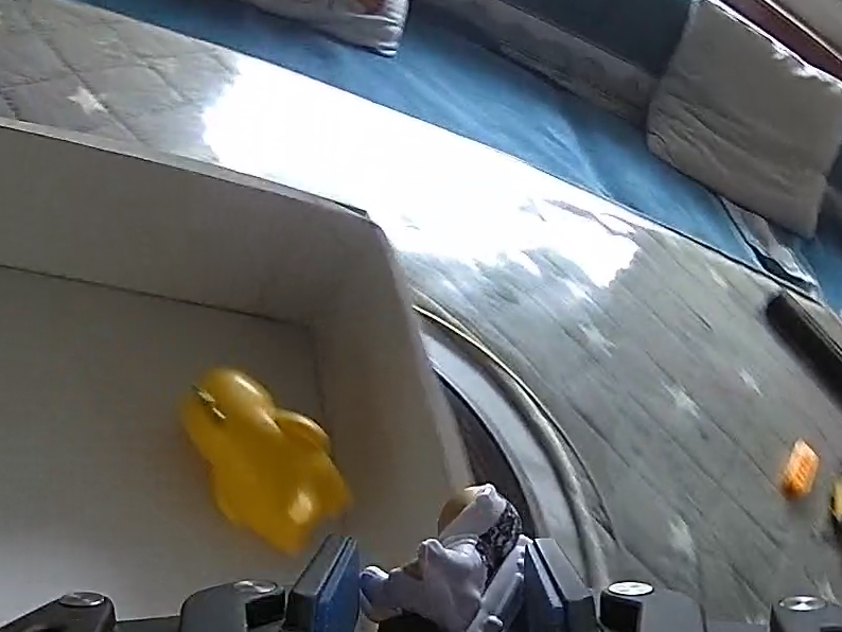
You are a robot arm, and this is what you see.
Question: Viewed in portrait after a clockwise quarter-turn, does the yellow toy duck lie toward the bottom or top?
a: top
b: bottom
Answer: a: top

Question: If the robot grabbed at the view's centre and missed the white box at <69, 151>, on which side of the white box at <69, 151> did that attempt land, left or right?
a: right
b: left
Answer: a: right

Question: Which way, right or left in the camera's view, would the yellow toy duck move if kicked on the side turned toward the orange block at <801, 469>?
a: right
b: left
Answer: b: left

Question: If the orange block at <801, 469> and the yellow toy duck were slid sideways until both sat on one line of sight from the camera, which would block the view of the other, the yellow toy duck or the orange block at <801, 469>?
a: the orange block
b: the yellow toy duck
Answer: b: the yellow toy duck

